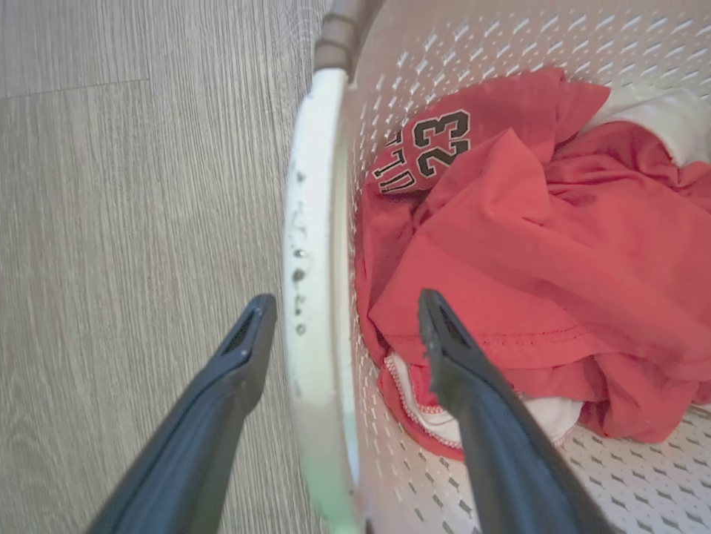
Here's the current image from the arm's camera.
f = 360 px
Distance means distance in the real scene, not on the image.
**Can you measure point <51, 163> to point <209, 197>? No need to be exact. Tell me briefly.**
approx 108 millimeters

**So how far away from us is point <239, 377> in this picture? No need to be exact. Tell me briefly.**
It's about 77 millimeters away.

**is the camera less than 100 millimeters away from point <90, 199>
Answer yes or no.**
no

